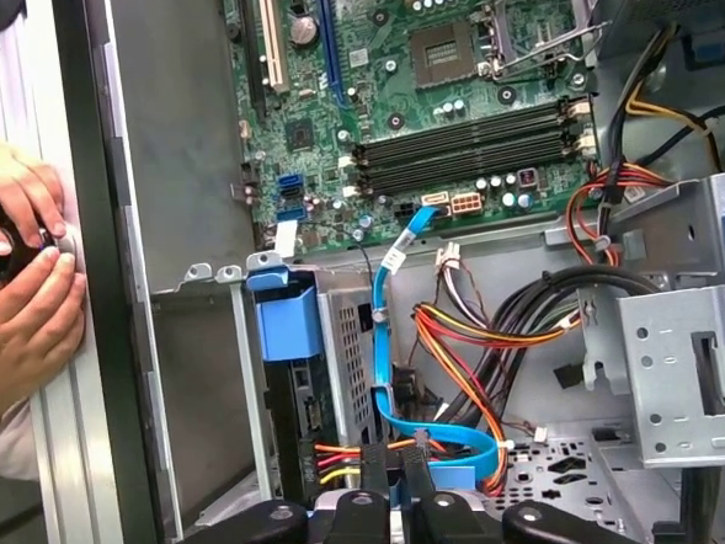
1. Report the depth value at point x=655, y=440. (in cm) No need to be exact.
17 cm.
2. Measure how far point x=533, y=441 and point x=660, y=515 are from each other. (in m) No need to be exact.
0.12 m.
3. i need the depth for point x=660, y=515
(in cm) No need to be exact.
21 cm.
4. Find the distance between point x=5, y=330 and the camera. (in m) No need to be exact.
0.41 m.
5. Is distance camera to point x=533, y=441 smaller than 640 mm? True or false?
True.
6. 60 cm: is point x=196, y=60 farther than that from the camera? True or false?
False.
